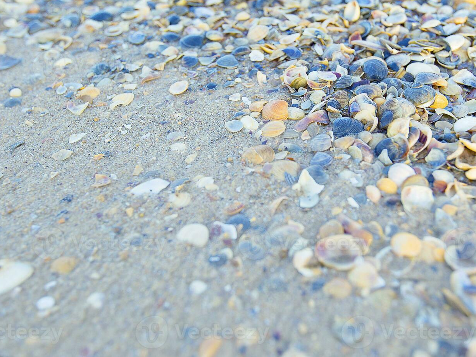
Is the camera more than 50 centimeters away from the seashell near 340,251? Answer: No
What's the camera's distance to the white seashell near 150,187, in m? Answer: Depth: 0.282 meters.
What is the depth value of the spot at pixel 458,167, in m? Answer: Around 0.279 meters.
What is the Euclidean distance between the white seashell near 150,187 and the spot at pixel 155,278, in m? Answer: 0.062 meters
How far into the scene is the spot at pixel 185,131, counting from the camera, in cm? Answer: Estimated at 32.5 centimeters.
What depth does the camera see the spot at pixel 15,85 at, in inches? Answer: Looks like 15.4 inches.
